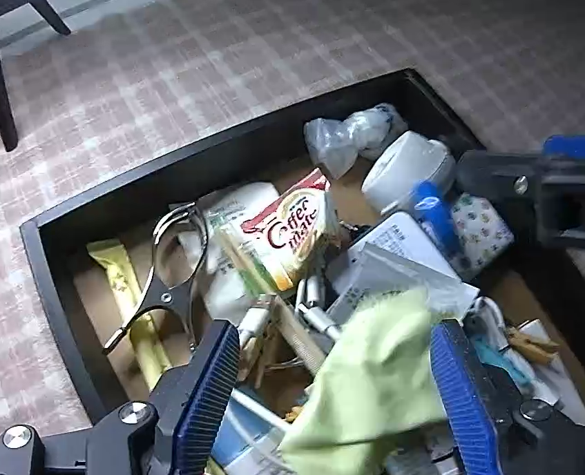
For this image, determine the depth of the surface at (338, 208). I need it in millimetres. approx. 316 millimetres
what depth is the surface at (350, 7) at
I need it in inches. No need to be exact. approx. 18 inches
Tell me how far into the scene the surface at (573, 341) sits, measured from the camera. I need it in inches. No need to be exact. approx. 11 inches
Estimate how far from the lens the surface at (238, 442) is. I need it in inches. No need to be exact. approx. 8 inches
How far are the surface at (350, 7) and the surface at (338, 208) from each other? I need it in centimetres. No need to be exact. approx. 30 centimetres
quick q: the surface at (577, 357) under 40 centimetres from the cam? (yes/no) yes
